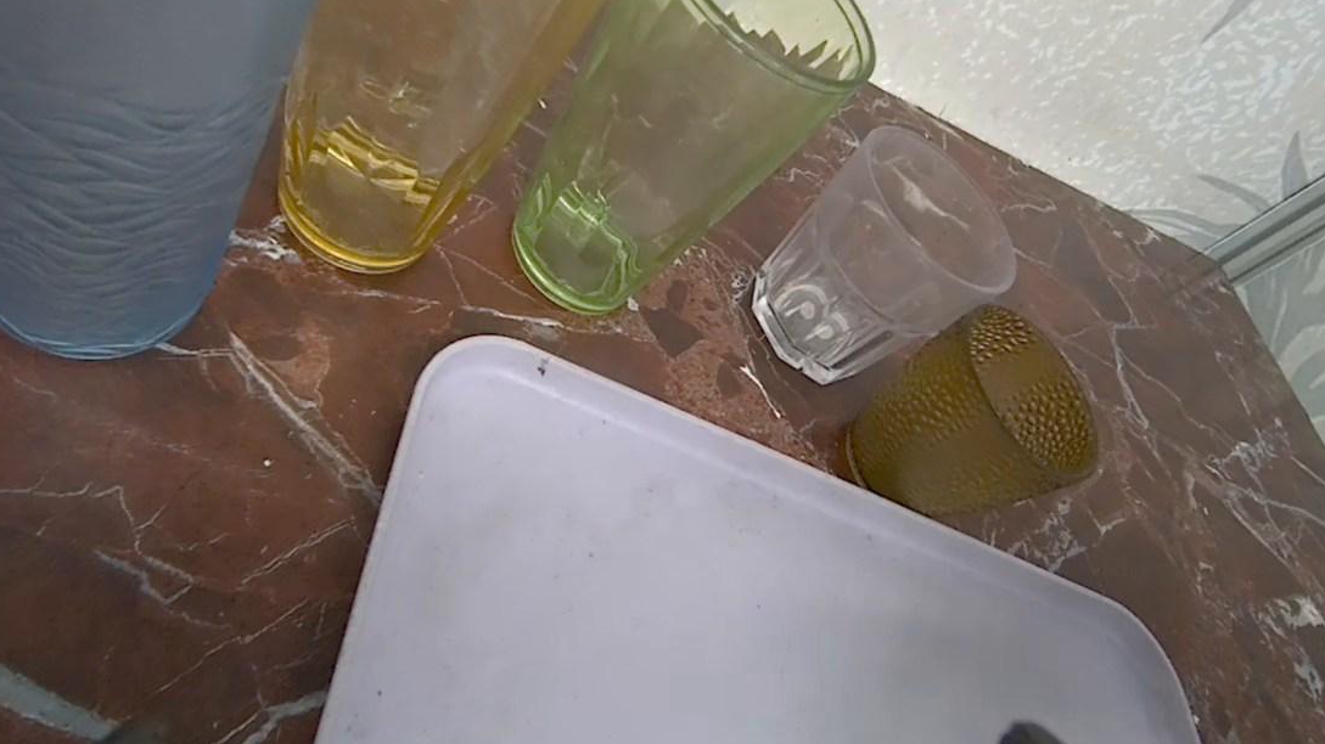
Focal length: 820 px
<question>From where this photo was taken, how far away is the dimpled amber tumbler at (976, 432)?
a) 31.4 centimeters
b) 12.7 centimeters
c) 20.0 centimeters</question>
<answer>a</answer>
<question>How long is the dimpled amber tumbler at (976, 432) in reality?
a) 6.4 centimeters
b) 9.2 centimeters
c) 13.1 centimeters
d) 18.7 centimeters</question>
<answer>b</answer>
